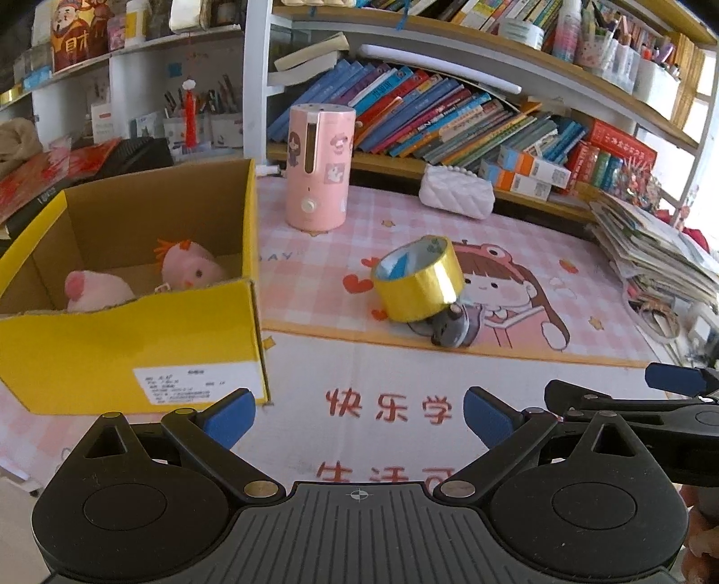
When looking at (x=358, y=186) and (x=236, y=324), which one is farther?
(x=358, y=186)

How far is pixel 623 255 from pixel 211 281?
0.582 meters

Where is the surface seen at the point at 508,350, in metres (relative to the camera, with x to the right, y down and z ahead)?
(0.149, 0.041, 0.317)

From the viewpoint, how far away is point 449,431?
0.799ft

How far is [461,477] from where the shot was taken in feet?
0.209

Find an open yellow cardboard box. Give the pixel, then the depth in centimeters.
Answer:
(135, 342), 16.6 centimeters

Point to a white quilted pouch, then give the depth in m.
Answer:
(456,191), 0.501 m

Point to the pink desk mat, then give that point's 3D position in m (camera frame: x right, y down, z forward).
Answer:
(315, 288), at (-0.049, -0.023, 0.353)

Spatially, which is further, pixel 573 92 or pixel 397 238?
pixel 573 92

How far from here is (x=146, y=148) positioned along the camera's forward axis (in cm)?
53.7

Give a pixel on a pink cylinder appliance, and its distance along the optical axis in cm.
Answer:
[318,169], 37.8 cm

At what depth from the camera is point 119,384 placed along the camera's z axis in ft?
0.608

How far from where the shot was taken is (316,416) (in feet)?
0.793

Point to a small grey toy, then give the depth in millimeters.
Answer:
(450, 327), 287 millimeters

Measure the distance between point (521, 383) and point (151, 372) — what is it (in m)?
0.306

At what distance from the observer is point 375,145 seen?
61.1cm

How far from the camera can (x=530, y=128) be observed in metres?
0.540

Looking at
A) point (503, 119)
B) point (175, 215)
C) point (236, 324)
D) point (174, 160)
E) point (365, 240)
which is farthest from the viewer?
point (174, 160)

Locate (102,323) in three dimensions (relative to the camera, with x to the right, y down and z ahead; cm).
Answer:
(-14.7, 0.7, 14.9)

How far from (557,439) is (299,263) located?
0.341 m

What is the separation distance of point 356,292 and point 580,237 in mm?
556

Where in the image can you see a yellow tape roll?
(420, 281)

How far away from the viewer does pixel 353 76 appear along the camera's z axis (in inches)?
20.66
